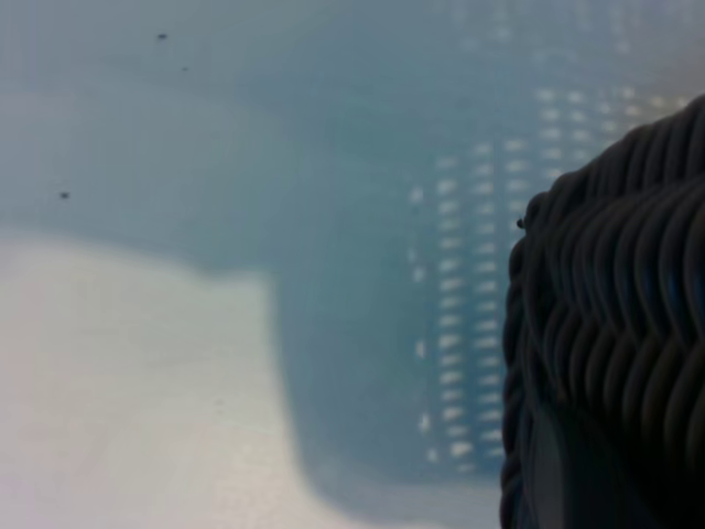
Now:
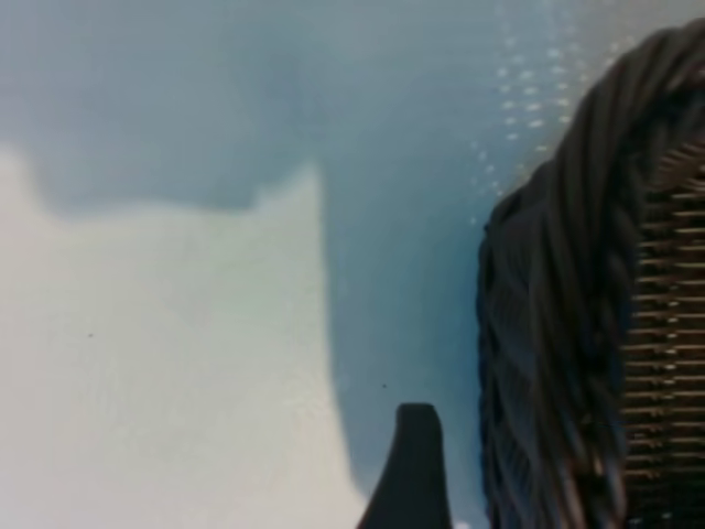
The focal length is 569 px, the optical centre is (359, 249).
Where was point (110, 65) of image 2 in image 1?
out of view
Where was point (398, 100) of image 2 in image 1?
out of view
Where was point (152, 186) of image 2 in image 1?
out of view
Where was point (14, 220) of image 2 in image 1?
out of view
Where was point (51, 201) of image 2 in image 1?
out of view
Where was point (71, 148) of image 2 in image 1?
out of view
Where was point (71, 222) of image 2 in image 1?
out of view
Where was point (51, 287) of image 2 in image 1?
out of view
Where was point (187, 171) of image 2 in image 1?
out of view
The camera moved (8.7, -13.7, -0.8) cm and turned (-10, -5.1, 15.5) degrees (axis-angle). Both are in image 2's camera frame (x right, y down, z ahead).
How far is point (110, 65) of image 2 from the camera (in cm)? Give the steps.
Same point in image 1: out of view, so can't triangulate
Estimated depth ≈ 14.9 cm
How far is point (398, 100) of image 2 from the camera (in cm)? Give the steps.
Same point in image 1: out of view, so can't triangulate
Estimated depth ≈ 17.0 cm
